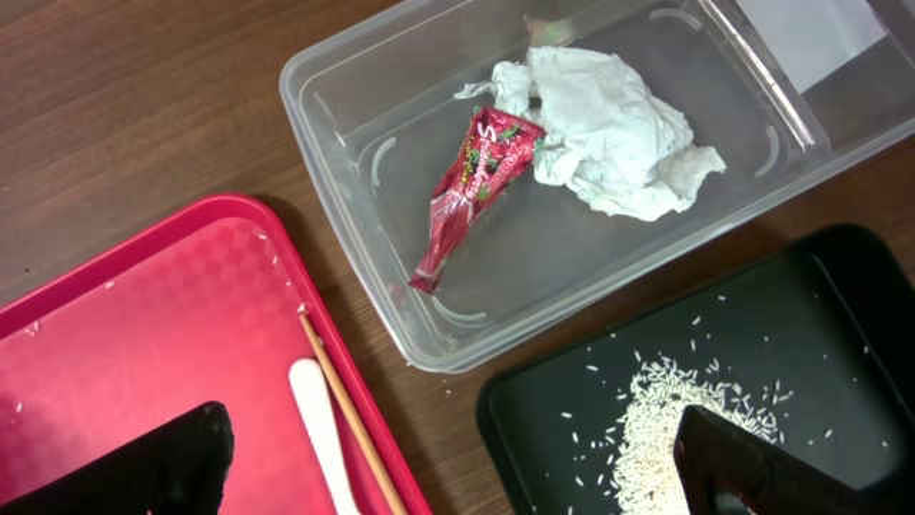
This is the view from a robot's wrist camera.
Given the black tray located at (818, 305) and the red snack wrapper, the object more distant from the gripper's fingertips is the black tray.
The horizontal direction the white tissue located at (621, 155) must move in the image to reach the black tray located at (818, 305) is right.
the on-screen vertical direction for getting the white tissue to the black tray located at (818, 305) is down
